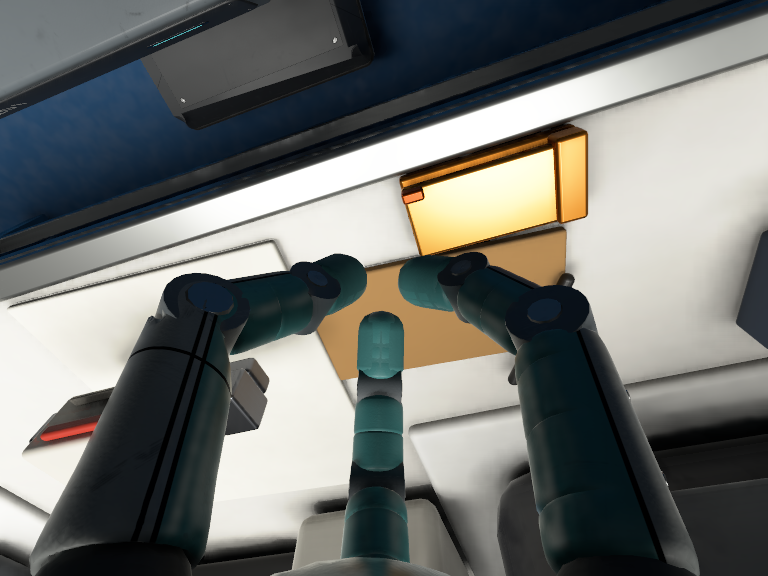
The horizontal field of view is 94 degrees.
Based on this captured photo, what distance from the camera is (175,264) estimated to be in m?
0.298

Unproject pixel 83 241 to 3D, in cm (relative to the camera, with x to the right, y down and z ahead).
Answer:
(-23.6, -3.6, 28.3)

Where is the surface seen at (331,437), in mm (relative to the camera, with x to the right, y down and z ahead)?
(-62, 176, 425)

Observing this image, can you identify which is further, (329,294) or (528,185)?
(528,185)

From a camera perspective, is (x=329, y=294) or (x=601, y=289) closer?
(x=329, y=294)

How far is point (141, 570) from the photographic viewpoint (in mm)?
42

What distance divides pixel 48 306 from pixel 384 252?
0.987 ft

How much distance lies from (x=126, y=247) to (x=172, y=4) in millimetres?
174

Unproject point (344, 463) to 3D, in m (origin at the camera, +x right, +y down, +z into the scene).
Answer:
(-0.050, 0.222, 0.456)

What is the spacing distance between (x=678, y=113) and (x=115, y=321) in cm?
47.0

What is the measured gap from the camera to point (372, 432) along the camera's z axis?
123 millimetres

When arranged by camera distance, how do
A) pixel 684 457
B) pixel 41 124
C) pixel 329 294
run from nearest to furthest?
1. pixel 329 294
2. pixel 684 457
3. pixel 41 124

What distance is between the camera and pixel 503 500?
418mm

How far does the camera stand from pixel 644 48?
0.695 ft

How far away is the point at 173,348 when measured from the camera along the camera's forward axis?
65mm

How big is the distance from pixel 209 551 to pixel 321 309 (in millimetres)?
748

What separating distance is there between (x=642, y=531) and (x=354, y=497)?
8.6 centimetres

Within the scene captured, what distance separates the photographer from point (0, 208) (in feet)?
3.883

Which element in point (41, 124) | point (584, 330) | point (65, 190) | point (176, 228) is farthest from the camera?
point (65, 190)

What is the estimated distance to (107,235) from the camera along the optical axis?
0.279 metres

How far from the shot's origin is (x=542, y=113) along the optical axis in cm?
23.0

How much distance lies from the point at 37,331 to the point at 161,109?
3.032 ft

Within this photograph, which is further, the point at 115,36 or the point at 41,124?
the point at 41,124
